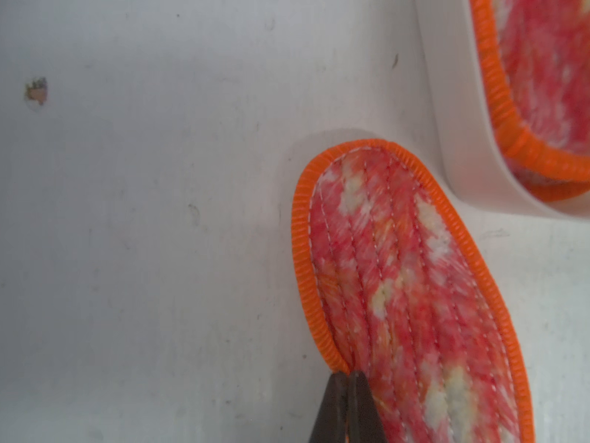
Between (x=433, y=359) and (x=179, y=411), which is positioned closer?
(x=433, y=359)

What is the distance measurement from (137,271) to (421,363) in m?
0.120

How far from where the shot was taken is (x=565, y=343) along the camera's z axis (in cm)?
8.5

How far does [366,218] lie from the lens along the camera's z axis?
0.092m

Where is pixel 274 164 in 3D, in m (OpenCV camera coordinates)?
(-0.007, -0.022, 0.107)

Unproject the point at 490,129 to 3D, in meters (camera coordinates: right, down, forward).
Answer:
(0.053, -0.024, 0.061)

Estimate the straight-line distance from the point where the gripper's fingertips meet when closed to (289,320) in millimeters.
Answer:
26

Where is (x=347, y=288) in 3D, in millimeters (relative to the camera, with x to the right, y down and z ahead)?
(21, 24, 93)

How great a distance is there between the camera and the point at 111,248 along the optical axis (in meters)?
0.116

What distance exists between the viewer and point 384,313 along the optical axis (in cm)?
9.0

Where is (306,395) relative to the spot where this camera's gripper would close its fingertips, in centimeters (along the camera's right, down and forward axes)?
(-0.9, 1.5, 1.1)

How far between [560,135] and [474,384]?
0.273 feet

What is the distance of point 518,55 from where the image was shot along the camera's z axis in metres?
0.066

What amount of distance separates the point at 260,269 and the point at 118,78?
0.097 m

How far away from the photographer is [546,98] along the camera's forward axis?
0.064 meters

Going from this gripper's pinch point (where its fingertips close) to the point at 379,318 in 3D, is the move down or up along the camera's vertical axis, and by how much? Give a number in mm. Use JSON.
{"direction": "up", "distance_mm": 20}

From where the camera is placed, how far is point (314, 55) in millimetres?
106

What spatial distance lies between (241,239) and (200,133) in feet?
0.149

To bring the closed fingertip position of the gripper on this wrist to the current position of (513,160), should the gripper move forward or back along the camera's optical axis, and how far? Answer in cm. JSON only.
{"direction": "back", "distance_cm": 3.0}

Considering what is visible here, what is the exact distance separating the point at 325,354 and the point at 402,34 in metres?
0.123

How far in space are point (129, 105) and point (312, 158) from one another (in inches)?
3.20

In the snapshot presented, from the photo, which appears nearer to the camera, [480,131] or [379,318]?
[480,131]

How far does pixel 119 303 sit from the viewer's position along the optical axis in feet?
0.379

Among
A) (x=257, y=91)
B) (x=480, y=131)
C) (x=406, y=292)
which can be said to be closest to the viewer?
(x=480, y=131)

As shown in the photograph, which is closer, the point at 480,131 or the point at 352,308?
the point at 480,131

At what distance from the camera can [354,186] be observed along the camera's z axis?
0.092 metres

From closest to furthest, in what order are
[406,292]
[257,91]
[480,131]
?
1. [480,131]
2. [406,292]
3. [257,91]
